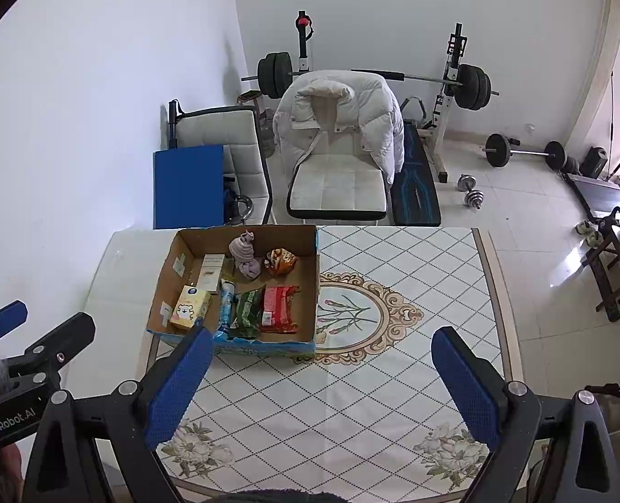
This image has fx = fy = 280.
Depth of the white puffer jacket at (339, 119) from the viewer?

1.173 m.

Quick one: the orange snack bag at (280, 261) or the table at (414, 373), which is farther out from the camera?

The orange snack bag.

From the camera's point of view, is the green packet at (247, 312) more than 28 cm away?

Yes.

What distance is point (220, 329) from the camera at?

0.541 m.

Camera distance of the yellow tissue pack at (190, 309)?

0.549 m.

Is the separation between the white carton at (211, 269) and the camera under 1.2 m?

Yes.

